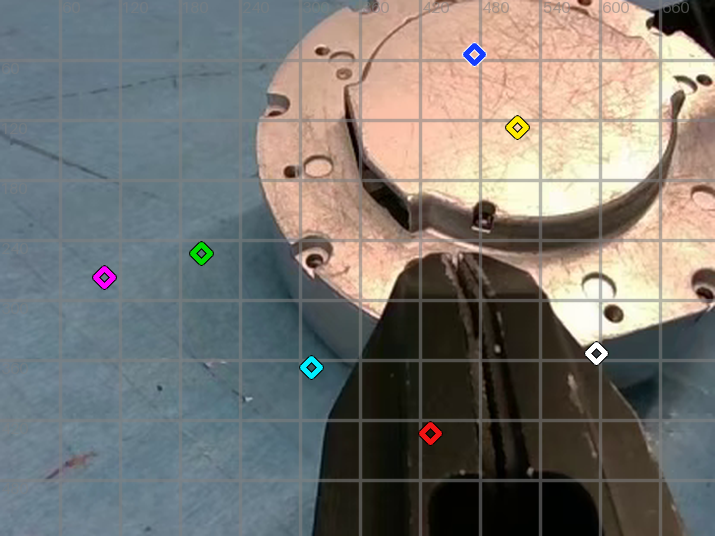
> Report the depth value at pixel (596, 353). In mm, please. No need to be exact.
109 mm
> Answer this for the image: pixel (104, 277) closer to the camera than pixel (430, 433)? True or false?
false
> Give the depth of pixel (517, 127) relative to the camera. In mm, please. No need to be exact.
124 mm
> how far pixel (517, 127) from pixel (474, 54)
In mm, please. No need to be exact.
22 mm
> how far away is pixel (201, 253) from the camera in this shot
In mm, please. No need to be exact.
146 mm
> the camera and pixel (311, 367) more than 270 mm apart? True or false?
false
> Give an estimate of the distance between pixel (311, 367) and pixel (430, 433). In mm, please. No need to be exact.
66 mm
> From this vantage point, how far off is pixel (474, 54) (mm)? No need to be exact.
136 mm
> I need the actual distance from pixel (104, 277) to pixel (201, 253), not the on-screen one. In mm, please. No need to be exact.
20 mm
